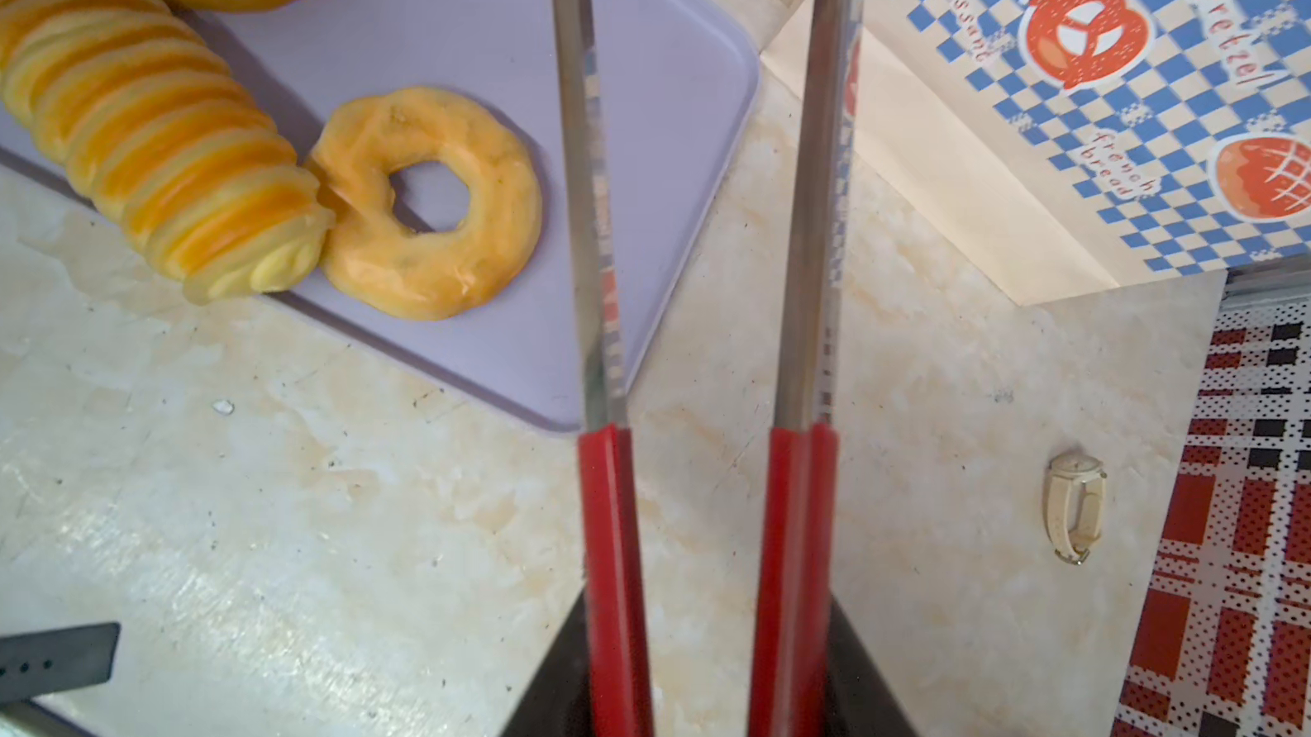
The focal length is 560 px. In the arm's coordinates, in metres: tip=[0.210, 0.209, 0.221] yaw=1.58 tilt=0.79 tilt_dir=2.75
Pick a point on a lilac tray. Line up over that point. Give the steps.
Lilac tray: pixel (435, 11)
Where the gripper would land: (544, 501)
Offset right in the picture ≈ -0.073 m
Offset up in the picture ≈ 0.239 m
Picture right, in the arm's axes = (cos(yaw), sin(yaw)) = (cos(1.58), sin(1.58)) = (-0.009, 1.000)
Picture up, in the arm's axes = (-sin(yaw), cos(yaw)) = (-1.000, -0.009)
Move = offset right × picture right + offset up × picture up = -0.073 × (-0.009, 1.000) + 0.239 × (-1.000, -0.009) = (-0.238, -0.075) m
Target = tip + move = (0.210, 0.209) + (-0.238, -0.075) = (-0.028, 0.134) m
Distance to move = √((-0.238)² + (-0.075)²) = 0.250 m
Already lined up (within 0.02 m)? 0.250 ≥ 0.02, so no
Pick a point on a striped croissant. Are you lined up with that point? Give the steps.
Striped croissant: pixel (104, 73)
Where the gripper would land: (544, 501)
Offset right in the picture ≈ -0.173 m
Offset up in the picture ≈ 0.151 m
Picture right, in the arm's axes = (cos(yaw), sin(yaw)) = (cos(1.58), sin(1.58)) = (-0.009, 1.000)
Picture up, in the arm's axes = (-sin(yaw), cos(yaw)) = (-1.000, -0.009)
Move = offset right × picture right + offset up × picture up = -0.173 × (-0.009, 1.000) + 0.151 × (-1.000, -0.009) = (-0.149, -0.174) m
Target = tip + move = (0.210, 0.209) + (-0.149, -0.174) = (0.061, 0.035) m
Distance to move = √((-0.149)² + (-0.174)²) = 0.229 m
Lined up (within 0.02 m)? 0.229 ≥ 0.02, so no
